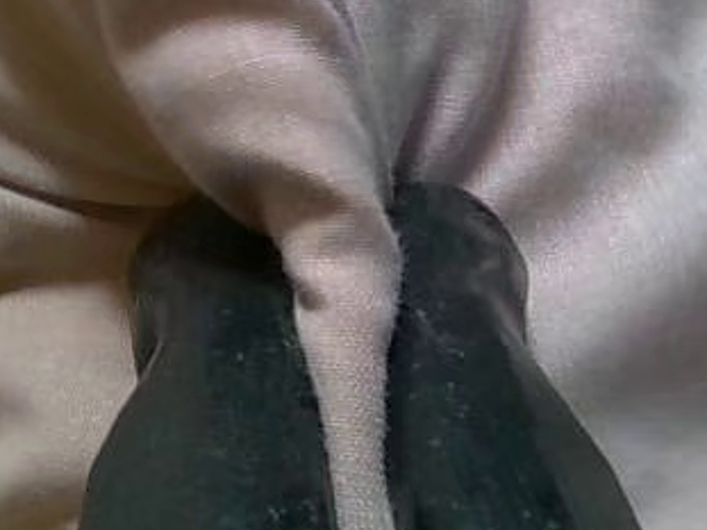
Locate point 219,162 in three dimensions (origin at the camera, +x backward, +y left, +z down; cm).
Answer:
(-6.9, 1.0, -0.8)

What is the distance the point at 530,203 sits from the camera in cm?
9.6

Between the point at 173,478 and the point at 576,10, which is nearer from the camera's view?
the point at 173,478

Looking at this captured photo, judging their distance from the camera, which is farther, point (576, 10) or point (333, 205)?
point (576, 10)

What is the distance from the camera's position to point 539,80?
10.1cm

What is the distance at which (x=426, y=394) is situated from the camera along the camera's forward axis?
2.48 inches

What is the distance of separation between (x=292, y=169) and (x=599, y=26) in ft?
0.169

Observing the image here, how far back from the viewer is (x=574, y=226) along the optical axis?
10.0 centimetres

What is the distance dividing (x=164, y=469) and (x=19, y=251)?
0.057 meters

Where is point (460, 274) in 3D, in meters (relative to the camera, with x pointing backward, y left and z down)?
(-0.069, -0.008, 0.001)

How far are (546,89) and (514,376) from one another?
47 mm

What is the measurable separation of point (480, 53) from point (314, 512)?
0.055 meters

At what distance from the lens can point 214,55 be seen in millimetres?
69

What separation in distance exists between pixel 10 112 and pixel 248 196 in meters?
0.049

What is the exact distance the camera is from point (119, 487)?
5.8 centimetres

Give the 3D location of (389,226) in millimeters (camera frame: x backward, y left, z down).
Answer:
(-70, -3, -3)

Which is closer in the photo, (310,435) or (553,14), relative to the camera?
(310,435)

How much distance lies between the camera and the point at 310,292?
0.221 feet

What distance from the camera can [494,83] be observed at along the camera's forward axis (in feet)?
0.318

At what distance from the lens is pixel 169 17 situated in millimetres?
68
